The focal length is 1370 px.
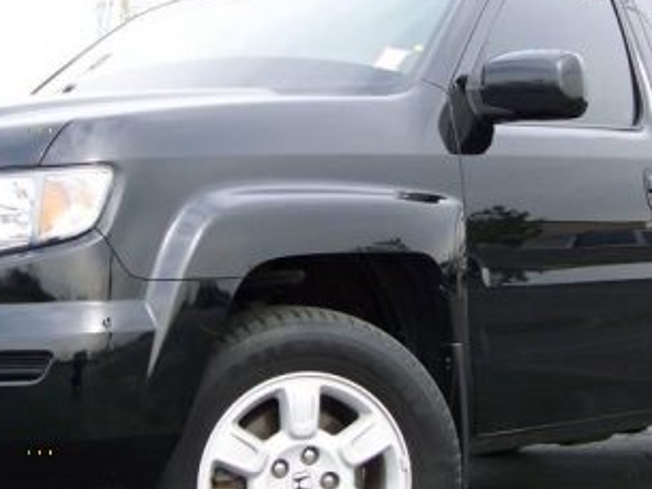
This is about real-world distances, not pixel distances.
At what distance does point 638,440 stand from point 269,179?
425cm

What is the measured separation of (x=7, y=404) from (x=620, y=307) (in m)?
1.92

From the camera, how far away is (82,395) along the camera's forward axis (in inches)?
111

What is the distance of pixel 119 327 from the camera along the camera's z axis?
9.38ft

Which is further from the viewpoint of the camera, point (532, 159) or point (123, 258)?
point (532, 159)

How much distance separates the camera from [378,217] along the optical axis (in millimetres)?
3325

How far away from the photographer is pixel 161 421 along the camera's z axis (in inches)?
115

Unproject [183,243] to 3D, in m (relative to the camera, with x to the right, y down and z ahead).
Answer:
(-0.31, 0.00, 2.98)

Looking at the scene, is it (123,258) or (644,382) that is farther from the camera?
(644,382)

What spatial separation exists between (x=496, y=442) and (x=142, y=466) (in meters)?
1.17

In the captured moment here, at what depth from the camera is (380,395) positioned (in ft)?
10.6

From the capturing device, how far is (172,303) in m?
2.94

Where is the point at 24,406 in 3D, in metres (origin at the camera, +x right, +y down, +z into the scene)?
(-0.62, 0.33, 2.80)

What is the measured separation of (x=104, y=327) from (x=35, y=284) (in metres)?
0.17

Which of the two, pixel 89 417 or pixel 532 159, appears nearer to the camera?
pixel 89 417

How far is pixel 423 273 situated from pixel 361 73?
601 mm

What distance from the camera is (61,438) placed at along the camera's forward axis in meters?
2.82

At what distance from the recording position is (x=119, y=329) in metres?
2.86

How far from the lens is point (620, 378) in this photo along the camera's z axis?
4031mm

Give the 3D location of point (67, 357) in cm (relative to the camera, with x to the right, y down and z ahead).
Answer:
(-53, 23, 281)

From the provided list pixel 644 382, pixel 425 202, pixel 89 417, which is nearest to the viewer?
pixel 89 417

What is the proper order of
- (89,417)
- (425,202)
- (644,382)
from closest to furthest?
(89,417)
(425,202)
(644,382)

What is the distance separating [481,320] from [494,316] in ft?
0.16
